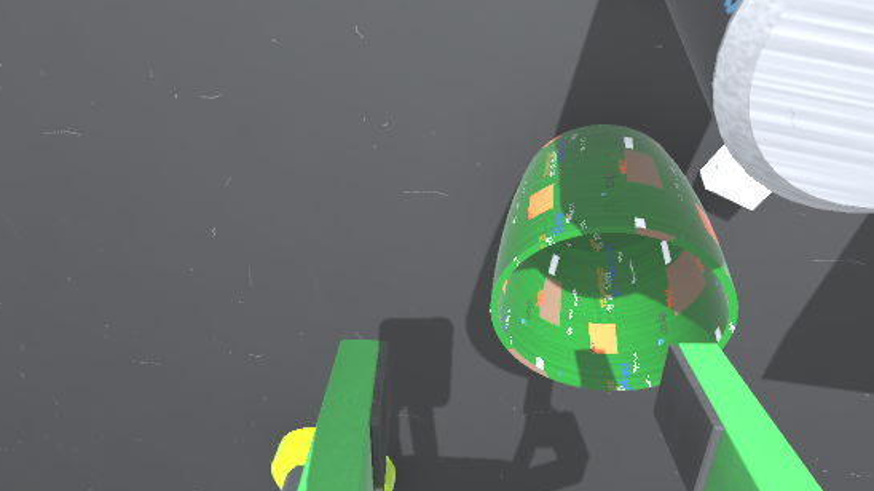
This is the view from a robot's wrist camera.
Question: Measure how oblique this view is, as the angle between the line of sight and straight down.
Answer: 42°

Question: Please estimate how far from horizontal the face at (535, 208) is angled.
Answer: 88°

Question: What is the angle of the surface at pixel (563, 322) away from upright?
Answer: 3°

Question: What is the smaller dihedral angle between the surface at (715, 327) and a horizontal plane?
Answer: 89°

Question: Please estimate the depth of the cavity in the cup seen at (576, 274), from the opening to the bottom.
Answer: 2.7 inches

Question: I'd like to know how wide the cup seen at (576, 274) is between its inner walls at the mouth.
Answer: 2.9 inches

